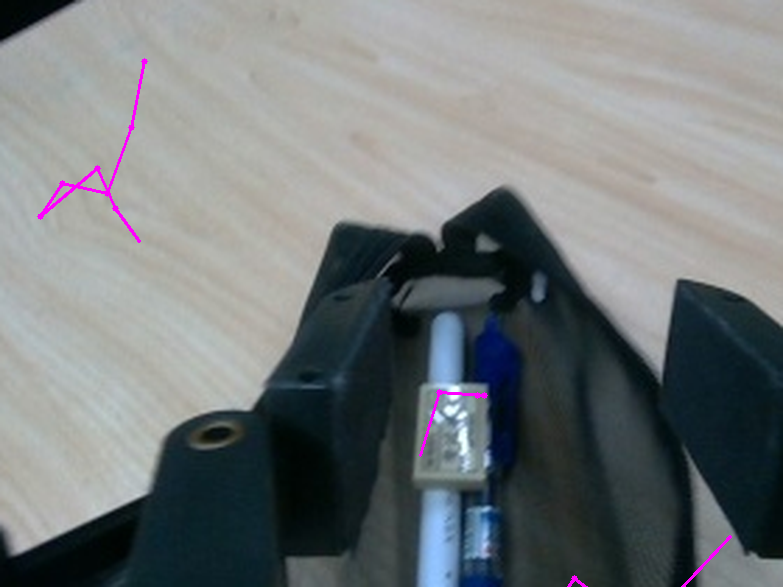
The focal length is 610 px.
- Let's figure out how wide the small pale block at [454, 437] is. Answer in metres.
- Around 0.024 m across.
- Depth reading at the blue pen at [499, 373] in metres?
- Approximately 0.220 m.
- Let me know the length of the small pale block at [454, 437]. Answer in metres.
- Roughly 0.035 m.
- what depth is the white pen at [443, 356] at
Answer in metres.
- 0.224 m from the camera.
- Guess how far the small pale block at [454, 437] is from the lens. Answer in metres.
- 0.200 m from the camera.
